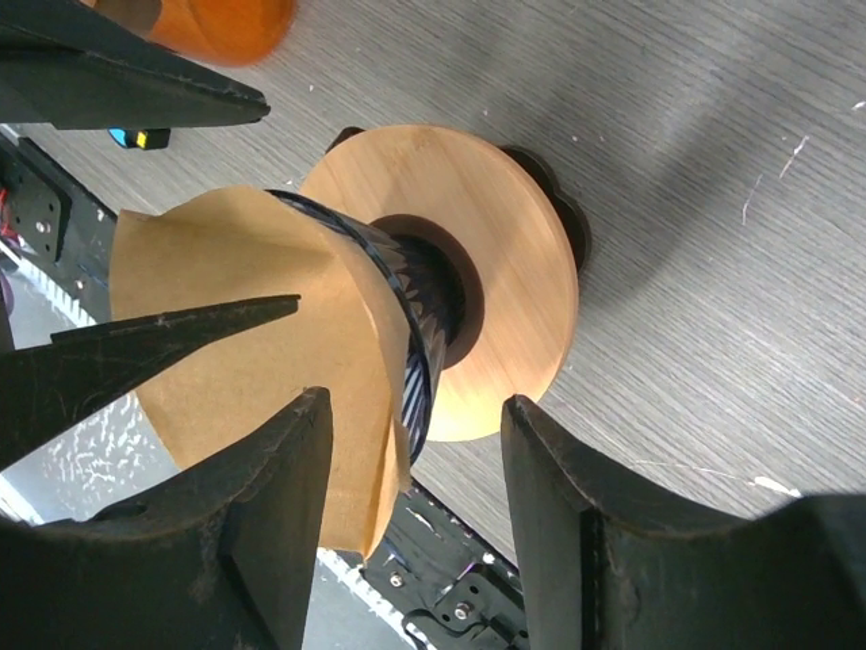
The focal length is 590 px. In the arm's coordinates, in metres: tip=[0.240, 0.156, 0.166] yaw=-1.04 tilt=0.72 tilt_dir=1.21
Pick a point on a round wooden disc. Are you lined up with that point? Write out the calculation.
Round wooden disc: pixel (428, 172)
Spot straight below the gripper: (415, 403)
Offset right in the image ≈ -0.030 m (measured in the arm's xy plane; from this camera angle, the point appears right of the landing spot)
Offset up in the image ≈ 0.052 m
Image right, in the arm's axes = (cos(yaw), sin(yaw)) = (cos(-1.04), sin(-1.04)) = (0.506, -0.862)
Image up, in the arm's axes = (-sin(yaw), cos(yaw)) = (0.862, 0.506)
Move = offset right × image right + offset up × image up = -0.030 × (0.506, -0.862) + 0.052 × (0.862, 0.506) = (0.030, 0.052) m
Goal = tip + move = (0.240, 0.156) + (0.030, 0.052) = (0.270, 0.208) m
Length of the move = √(0.030² + 0.052²) = 0.060 m
Lined up (within 0.02 m)? 0.060 ≥ 0.02, so no
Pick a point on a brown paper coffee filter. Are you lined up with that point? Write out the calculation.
Brown paper coffee filter: pixel (229, 249)
Spot straight below the gripper: (415, 403)
Offset right in the image ≈ -0.052 m
Offset up in the image ≈ 0.035 m
Image right, in the arm's axes = (cos(yaw), sin(yaw)) = (cos(-1.04), sin(-1.04)) = (0.506, -0.862)
Image up, in the arm's axes = (-sin(yaw), cos(yaw)) = (0.862, 0.506)
Move = offset right × image right + offset up × image up = -0.052 × (0.506, -0.862) + 0.035 × (0.862, 0.506) = (0.004, 0.063) m
Goal = tip + move = (0.240, 0.156) + (0.004, 0.063) = (0.244, 0.219) m
Length of the move = √(0.004² + 0.063²) = 0.063 m
Lined up (within 0.02 m)? 0.063 ≥ 0.02, so no
